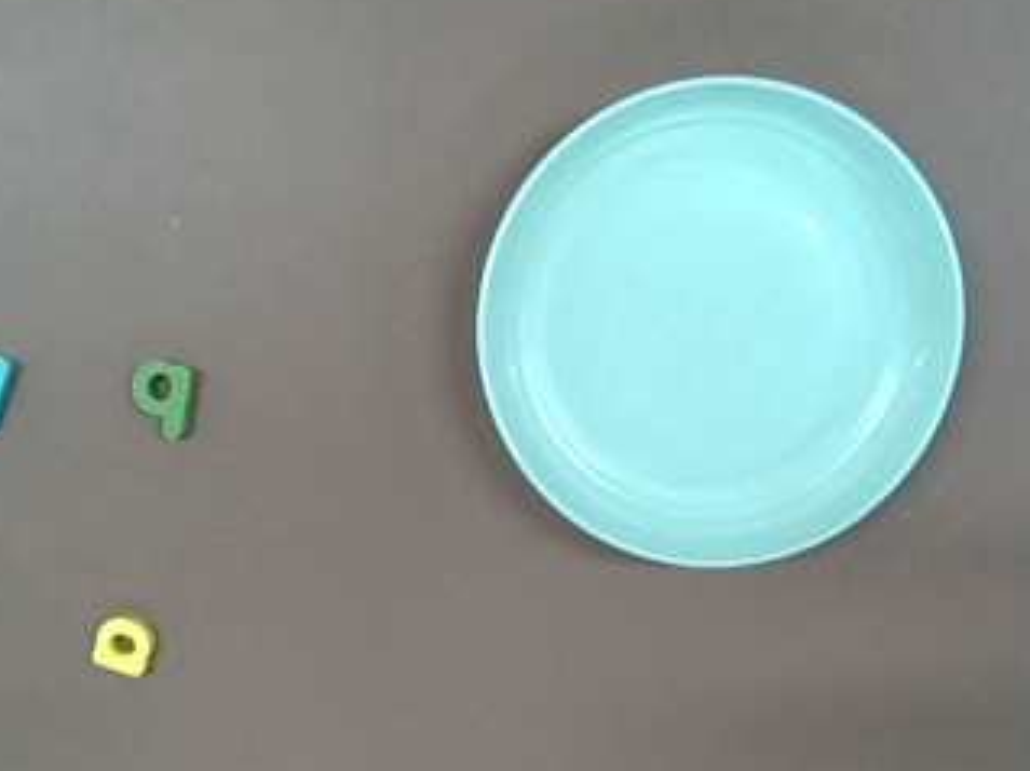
- width (the blue plate): 20 centimeters
- the blue plate z-depth: 53 centimeters
